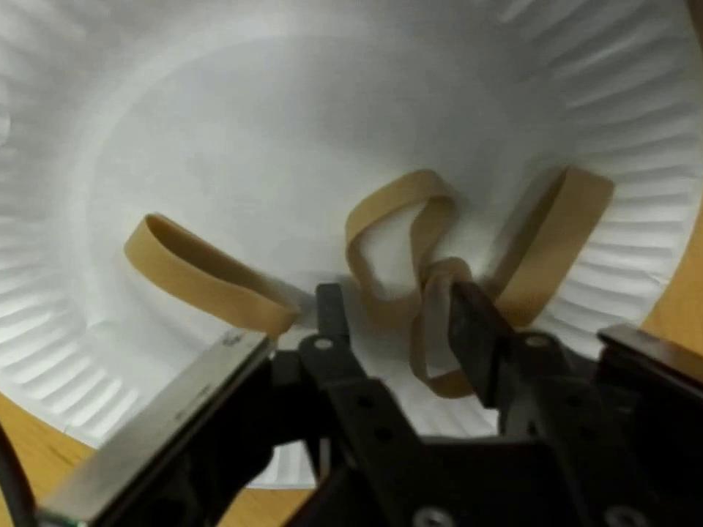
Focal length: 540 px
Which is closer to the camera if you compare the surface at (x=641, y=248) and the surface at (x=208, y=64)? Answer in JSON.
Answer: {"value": "surface at (x=208, y=64)"}
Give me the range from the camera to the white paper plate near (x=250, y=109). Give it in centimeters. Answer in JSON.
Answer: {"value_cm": 14.3}
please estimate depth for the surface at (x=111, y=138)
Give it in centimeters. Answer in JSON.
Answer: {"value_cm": 14.5}
